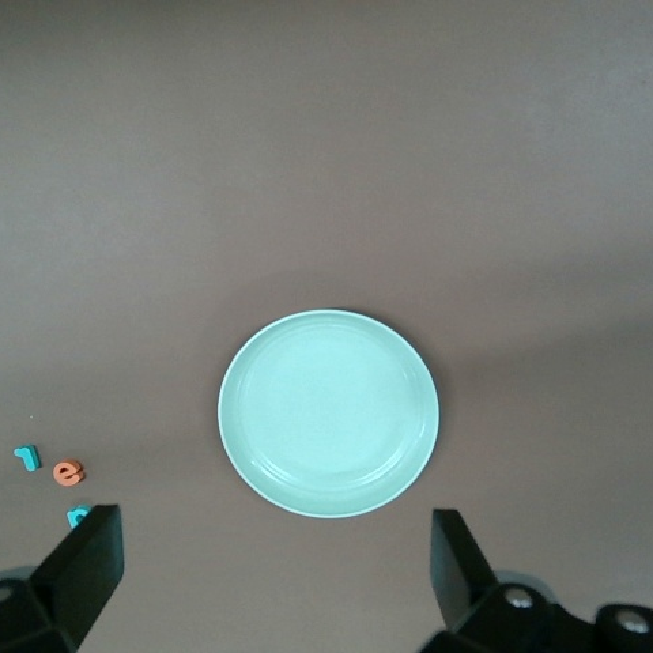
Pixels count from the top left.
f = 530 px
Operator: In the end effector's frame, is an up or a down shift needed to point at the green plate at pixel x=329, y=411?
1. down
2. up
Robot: 1.
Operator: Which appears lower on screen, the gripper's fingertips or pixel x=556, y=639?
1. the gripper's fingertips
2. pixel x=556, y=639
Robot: 2.
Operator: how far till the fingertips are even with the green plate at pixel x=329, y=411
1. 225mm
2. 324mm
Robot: 2.
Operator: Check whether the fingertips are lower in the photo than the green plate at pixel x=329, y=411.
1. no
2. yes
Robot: 2.
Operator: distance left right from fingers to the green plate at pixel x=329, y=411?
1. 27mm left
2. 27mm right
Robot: 2.
